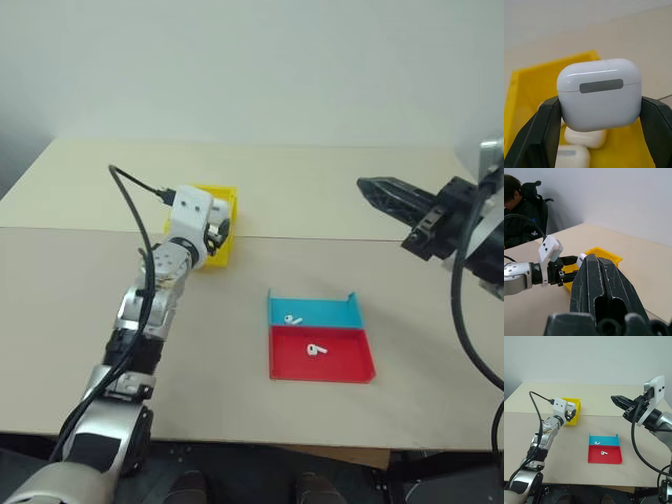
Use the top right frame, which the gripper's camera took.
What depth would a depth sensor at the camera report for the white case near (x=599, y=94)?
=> 0.087 m
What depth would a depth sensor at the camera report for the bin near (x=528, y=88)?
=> 0.197 m
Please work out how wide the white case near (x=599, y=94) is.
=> 0.049 m
